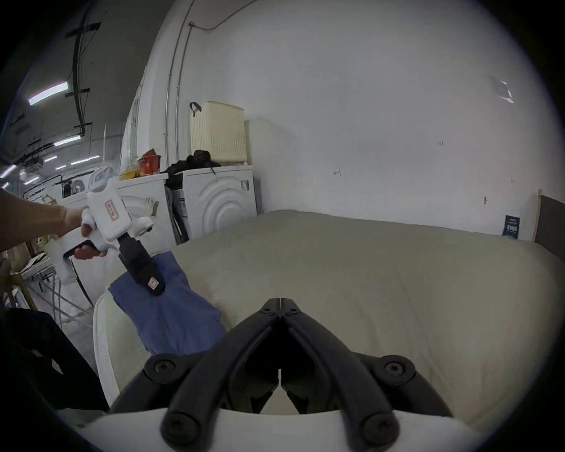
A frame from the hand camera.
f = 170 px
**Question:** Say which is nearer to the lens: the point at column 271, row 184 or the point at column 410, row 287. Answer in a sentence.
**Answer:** Weighing the point at column 271, row 184 against the point at column 410, row 287 for camera distance, the nearer is the point at column 410, row 287.

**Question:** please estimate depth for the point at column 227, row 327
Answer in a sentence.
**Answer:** Along the camera's viewing axis, the point at column 227, row 327 is 0.257 m out.

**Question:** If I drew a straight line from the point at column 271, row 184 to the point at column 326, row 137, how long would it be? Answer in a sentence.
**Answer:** Measured point to point, the point at column 271, row 184 and the point at column 326, row 137 are 0.546 m apart.

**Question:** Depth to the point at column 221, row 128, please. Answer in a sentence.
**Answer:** The z-distance from the camera to the point at column 221, row 128 is 0.985 m.

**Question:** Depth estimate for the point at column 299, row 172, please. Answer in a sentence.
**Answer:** The depth at the point at column 299, row 172 is 1.118 m.

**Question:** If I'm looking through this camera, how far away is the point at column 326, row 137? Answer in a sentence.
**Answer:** The camera is separated from the point at column 326, row 137 by 0.940 m.

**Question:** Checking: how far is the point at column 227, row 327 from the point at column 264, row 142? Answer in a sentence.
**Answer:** distance from the point at column 227, row 327 to the point at column 264, row 142 is roughly 1.263 m

